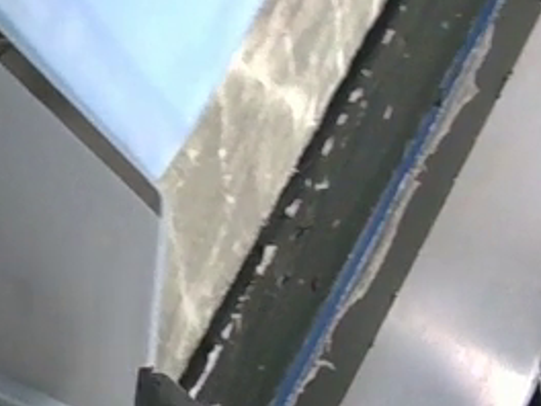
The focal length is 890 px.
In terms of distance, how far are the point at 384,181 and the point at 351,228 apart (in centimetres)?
2.3

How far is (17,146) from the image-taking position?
0.466 ft

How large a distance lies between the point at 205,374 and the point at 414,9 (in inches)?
5.50

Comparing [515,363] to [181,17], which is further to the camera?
[515,363]

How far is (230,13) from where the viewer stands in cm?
20.3

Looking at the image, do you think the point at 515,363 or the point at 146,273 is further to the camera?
the point at 515,363

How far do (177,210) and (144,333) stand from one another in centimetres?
5.3

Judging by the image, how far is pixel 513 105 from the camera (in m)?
0.443

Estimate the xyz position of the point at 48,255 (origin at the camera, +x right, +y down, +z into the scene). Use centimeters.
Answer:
(-3.8, 0.9, 14.9)

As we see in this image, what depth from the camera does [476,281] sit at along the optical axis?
50.2cm

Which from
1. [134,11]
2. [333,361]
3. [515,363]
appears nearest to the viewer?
[134,11]

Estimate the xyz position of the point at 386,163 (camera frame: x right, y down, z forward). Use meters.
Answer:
(0.039, -0.014, 0.339)

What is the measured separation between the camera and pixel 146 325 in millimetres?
183

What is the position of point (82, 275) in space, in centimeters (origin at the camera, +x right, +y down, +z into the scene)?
(-3.4, 1.3, 16.0)

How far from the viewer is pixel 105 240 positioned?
0.169m

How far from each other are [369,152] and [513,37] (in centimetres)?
11.2

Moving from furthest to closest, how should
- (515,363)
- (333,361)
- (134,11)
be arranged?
(515,363), (333,361), (134,11)

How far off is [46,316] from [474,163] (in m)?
0.305

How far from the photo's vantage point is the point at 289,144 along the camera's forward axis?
272 millimetres

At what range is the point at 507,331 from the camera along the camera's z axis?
2.012 feet

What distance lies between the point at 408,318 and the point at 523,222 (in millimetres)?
157

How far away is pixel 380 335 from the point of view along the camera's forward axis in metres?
0.390

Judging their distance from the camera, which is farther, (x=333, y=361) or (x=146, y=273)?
(x=333, y=361)
